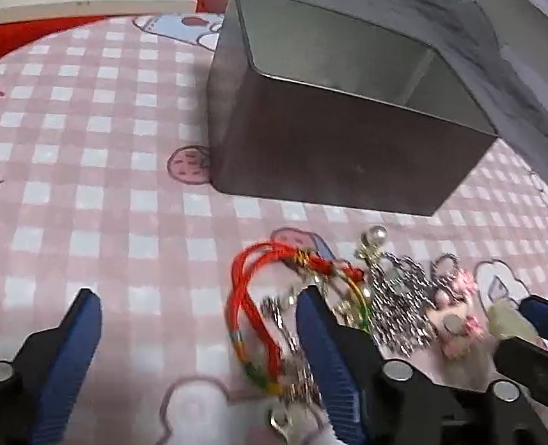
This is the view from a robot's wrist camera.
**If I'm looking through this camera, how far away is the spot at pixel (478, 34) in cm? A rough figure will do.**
130

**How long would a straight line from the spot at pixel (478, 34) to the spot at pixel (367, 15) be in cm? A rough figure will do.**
68

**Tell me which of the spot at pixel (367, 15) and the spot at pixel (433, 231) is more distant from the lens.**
spot at pixel (367, 15)

